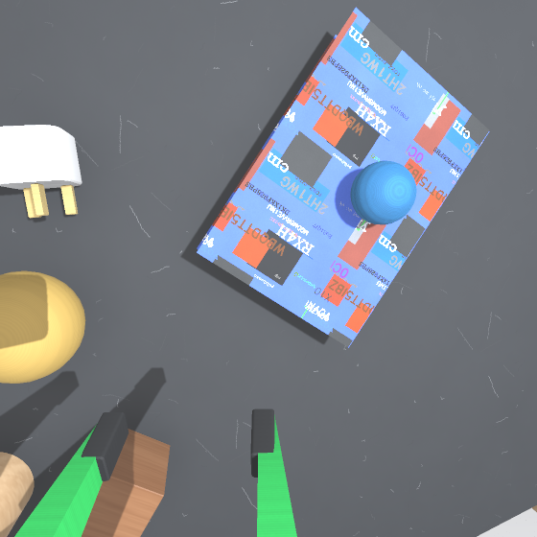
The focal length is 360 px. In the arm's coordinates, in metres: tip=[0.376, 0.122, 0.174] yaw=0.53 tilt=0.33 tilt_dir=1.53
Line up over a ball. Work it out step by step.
Ball: at (36, 325)
Spot straight below the gripper: (193, 317)
Offset right in the picture ≈ -0.081 m
Offset up in the picture ≈ 0.018 m, after correcting for the viewing angle (in raw pixels, the point is below the landing spot)
Picture right, in the arm's axes = (cos(yaw), sin(yaw)) = (cos(0.53), sin(0.53)) = (0.863, 0.506)
Picture up, in the arm's axes = (-sin(yaw), cos(yaw)) = (-0.506, 0.863)
Move = offset right * picture right + offset up * picture up = -0.081 * (0.863, 0.506) + 0.018 * (-0.506, 0.863) = (-0.079, -0.025) m
Goal = tip + move = (0.376, 0.122) + (-0.079, -0.025) = (0.297, 0.097) m
Distance to move = sqrt((-0.079)^2 + (-0.025)^2) = 0.083 m
Already lined up (within 0.02 m)? 0.083 >= 0.02, so no
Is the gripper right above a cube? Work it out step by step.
Cube: at (130, 489)
Spot straight below the gripper: (193, 317)
Offset right in the picture ≈ -0.042 m
Offset up in the picture ≈ -0.093 m
Picture right, in the arm's axes = (cos(yaw), sin(yaw)) = (cos(0.53), sin(0.53)) = (0.863, 0.506)
Picture up, in the arm's axes = (-sin(yaw), cos(yaw)) = (-0.506, 0.863)
Move = offset right * picture right + offset up * picture up = -0.042 * (0.863, 0.506) + (-0.093) * (-0.506, 0.863) = (0.011, -0.102) m
Goal = tip + move = (0.376, 0.122) + (0.011, -0.102) = (0.387, 0.020) m
Distance to move = sqrt(0.011^2 + (-0.102)^2) = 0.103 m
Lined up (within 0.02 m)? 0.103 >= 0.02, so no
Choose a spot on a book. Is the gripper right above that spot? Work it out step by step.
Book: at (314, 172)
Spot straight below the gripper: (193, 317)
Offset right in the picture ≈ 0.083 m
Offset up in the picture ≈ 0.103 m
Picture right, in the arm's axes = (cos(yaw), sin(yaw)) = (cos(0.53), sin(0.53)) = (0.863, 0.506)
Picture up, in the arm's axes = (-sin(yaw), cos(yaw)) = (-0.506, 0.863)
Move = offset right * picture right + offset up * picture up = 0.083 * (0.863, 0.506) + 0.103 * (-0.506, 0.863) = (0.020, 0.131) m
Goal = tip + move = (0.376, 0.122) + (0.020, 0.131) = (0.396, 0.253) m
Distance to move = sqrt(0.020^2 + 0.131^2) = 0.133 m
Lined up (within 0.02 m)? 0.133 >= 0.02, so no
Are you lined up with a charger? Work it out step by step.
Charger: at (39, 165)
Spot straight below the gripper: (193, 317)
Offset right in the picture ≈ -0.080 m
Offset up in the picture ≈ 0.105 m
Picture right, in the arm's axes = (cos(yaw), sin(yaw)) = (cos(0.53), sin(0.53)) = (0.863, 0.506)
Picture up, in the arm's axes = (-sin(yaw), cos(yaw)) = (-0.506, 0.863)
Move = offset right * picture right + offset up * picture up = -0.080 * (0.863, 0.506) + 0.105 * (-0.506, 0.863) = (-0.122, 0.050) m
Goal = tip + move = (0.376, 0.122) + (-0.122, 0.050) = (0.254, 0.172) m
Distance to move = sqrt((-0.122)^2 + 0.050^2) = 0.132 m
Lined up (within 0.02 m)? 0.132 >= 0.02, so no
